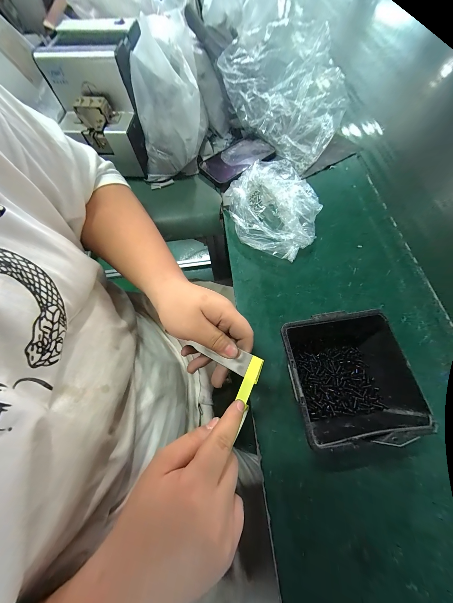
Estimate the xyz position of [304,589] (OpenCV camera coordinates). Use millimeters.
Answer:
(73, 269, 188)

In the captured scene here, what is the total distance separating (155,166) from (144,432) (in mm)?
428

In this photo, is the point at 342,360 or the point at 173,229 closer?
the point at 342,360

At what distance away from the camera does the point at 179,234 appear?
0.368 meters

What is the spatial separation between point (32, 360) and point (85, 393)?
2.20 inches

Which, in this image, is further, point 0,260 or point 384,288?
point 384,288

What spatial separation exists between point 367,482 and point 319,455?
52mm

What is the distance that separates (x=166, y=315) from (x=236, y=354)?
0.085 m

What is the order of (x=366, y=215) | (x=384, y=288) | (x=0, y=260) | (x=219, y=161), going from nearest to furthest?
(x=0, y=260), (x=384, y=288), (x=366, y=215), (x=219, y=161)

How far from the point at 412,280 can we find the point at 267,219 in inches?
9.39

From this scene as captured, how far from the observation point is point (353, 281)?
305mm

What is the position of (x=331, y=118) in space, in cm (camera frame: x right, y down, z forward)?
(23.4, -41.1, 45.2)

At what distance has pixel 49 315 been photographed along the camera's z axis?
16.8cm

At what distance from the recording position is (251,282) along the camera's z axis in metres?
0.311

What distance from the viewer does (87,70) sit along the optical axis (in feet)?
0.998

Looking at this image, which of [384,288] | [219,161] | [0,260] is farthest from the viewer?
[219,161]

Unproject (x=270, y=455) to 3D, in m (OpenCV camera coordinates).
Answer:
(0.050, 0.174, 0.227)

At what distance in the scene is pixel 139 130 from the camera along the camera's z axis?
0.355 m

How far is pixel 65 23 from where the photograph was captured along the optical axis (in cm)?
33.1

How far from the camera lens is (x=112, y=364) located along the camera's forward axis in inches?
8.65

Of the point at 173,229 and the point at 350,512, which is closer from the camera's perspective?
the point at 350,512

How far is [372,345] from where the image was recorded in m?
0.248

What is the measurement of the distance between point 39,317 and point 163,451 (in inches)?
5.99
